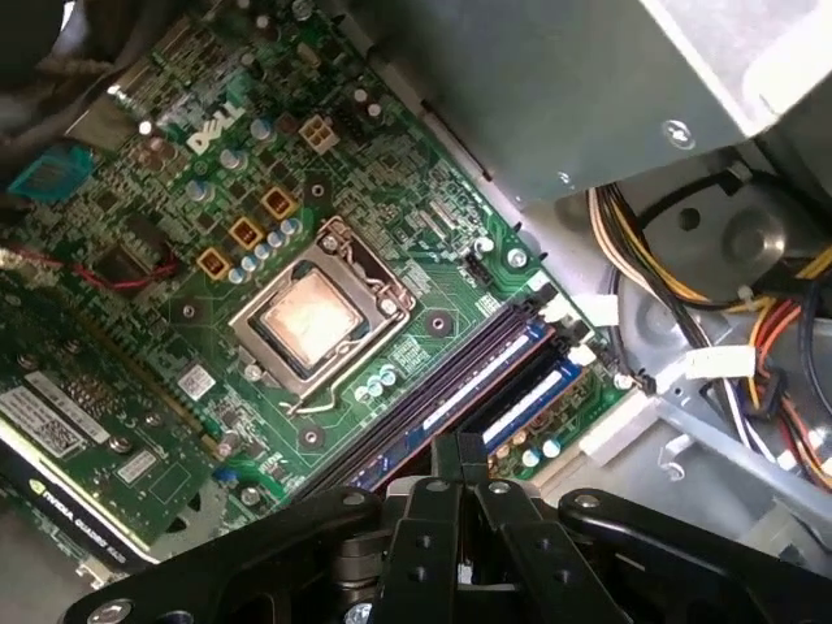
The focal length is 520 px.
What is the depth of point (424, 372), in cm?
22.4
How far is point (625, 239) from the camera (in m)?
0.213
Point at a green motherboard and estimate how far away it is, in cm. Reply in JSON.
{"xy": [278, 252], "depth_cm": 21.3}
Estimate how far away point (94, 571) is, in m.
0.231
